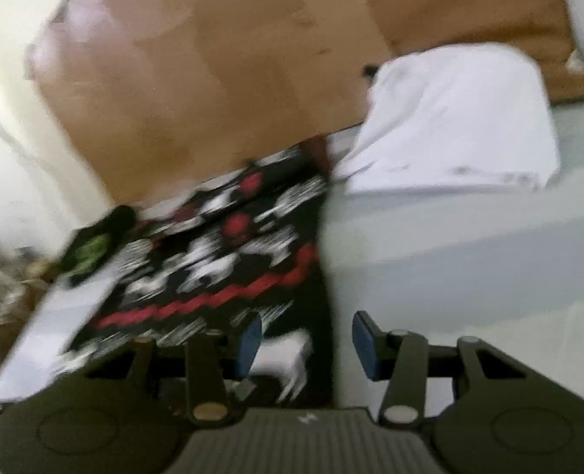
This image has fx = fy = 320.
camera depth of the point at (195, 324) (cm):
22
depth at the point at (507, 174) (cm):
19
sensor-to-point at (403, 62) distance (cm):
28
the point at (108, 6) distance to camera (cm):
42
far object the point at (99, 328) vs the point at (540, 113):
point at (99, 328)
